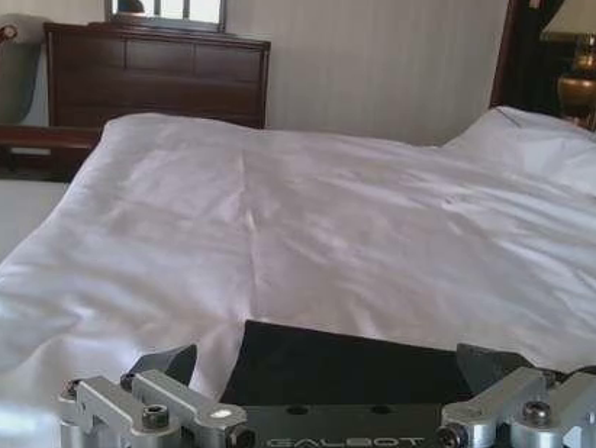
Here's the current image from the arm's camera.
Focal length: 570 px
Which is closest to the camera between pixel (319,137) and pixel (44,397)?
Pixel (44,397)
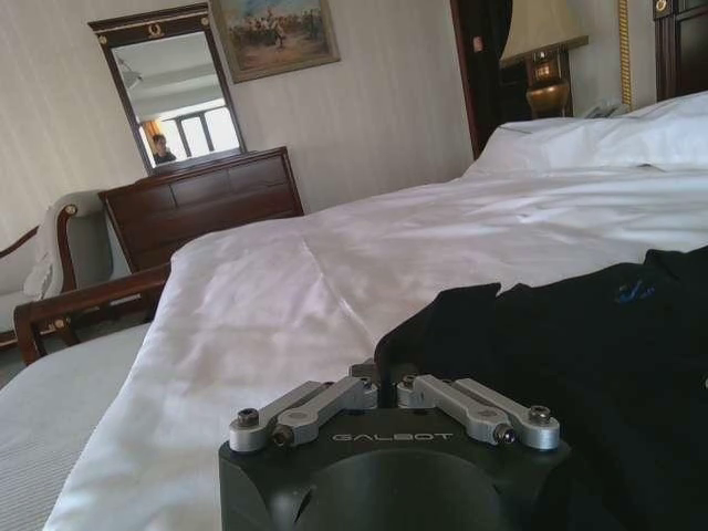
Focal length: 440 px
Which is closest to the camera between pixel (72,77) and pixel (249,248)?
Pixel (249,248)
